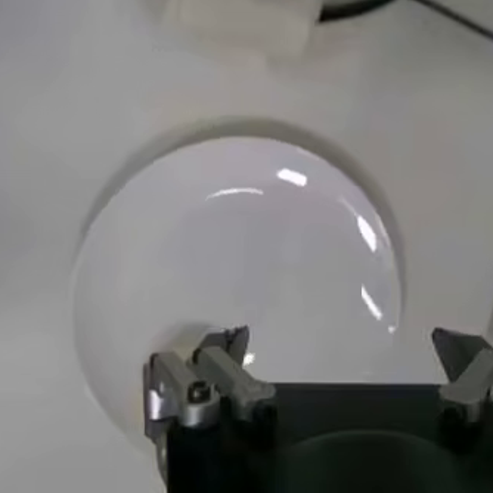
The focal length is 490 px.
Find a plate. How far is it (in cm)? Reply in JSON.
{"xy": [236, 239], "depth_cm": 47.7}
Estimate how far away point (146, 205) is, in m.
0.443
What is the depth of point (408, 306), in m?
0.529
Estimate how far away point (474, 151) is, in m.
0.546
